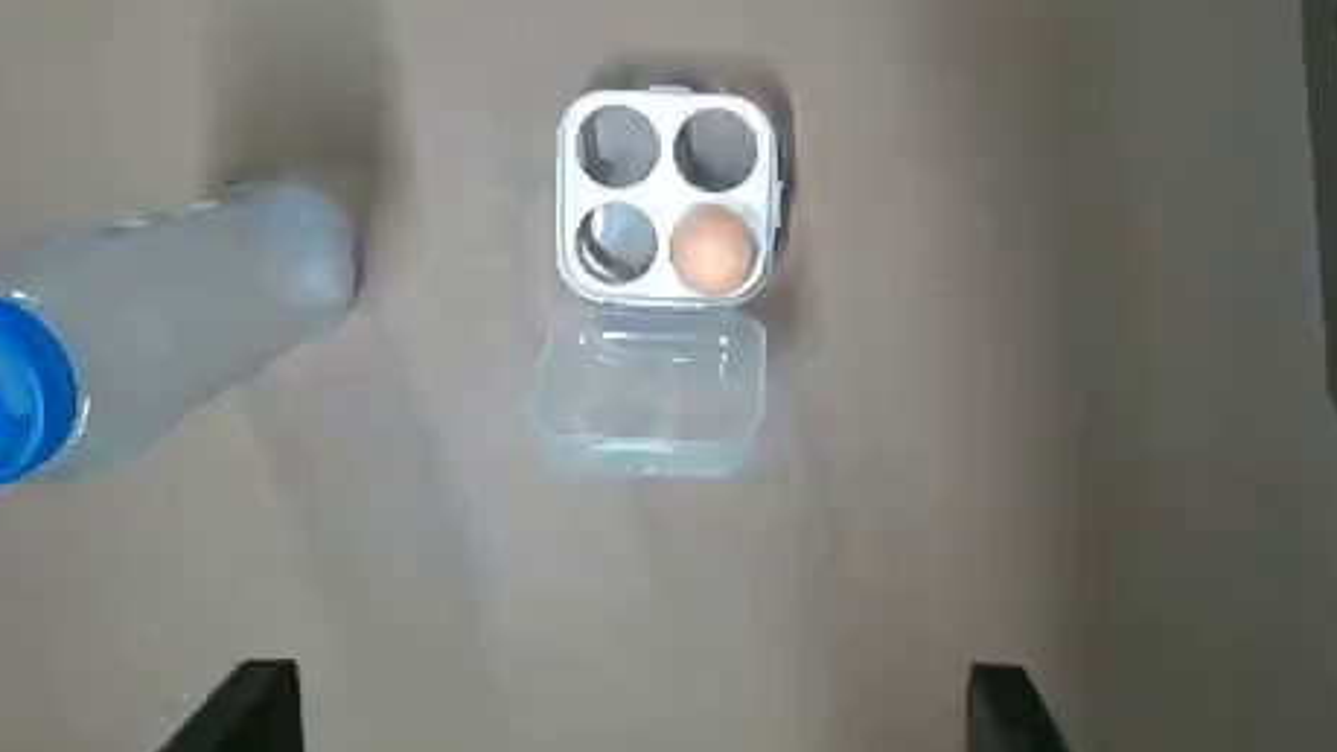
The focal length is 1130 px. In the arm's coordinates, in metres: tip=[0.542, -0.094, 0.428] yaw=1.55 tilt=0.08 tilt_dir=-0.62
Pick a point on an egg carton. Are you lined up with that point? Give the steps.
Egg carton: at (648, 153)
Where the gripper would land: (734, 265)
Error right in the picture ~ -0.043 m
Error up in the picture ~ 0.051 m
Picture right, in the arm's axes = (cos(yaw), sin(yaw)) = (cos(1.55), sin(1.55)) = (0.021, 1.000)
Picture up, in the arm's axes = (-sin(yaw), cos(yaw)) = (-1.000, 0.021)
Move = error right * picture right + error up * picture up = -0.043 * (0.021, 1.000) + 0.051 * (-1.000, 0.021) = (-0.052, -0.042) m
Target = tip + move = (0.542, -0.094) + (-0.052, -0.042) = (0.490, -0.136) m
Distance to move = sqrt((-0.052)**2 + (-0.042)**2) = 0.067 m
Lined up (within 0.02 m)? 0.067 >= 0.02, so no
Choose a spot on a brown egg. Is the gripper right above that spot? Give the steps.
Brown egg: at (712, 240)
Where the gripper would land: (734, 265)
Error right in the picture ~ -0.010 m
Error up in the picture ~ 0.012 m
Picture right, in the arm's axes = (cos(yaw), sin(yaw)) = (cos(1.55), sin(1.55)) = (0.021, 1.000)
Picture up, in the arm's axes = (-sin(yaw), cos(yaw)) = (-1.000, 0.021)
Move = error right * picture right + error up * picture up = -0.010 * (0.021, 1.000) + 0.012 * (-1.000, 0.021) = (-0.012, -0.010) m
Target = tip + move = (0.542, -0.094) + (-0.012, -0.010) = (0.530, -0.104) m
Distance to move = sqrt((-0.012)**2 + (-0.010)**2) = 0.016 m
Lined up (within 0.02 m)? 0.016 < 0.02, so yes
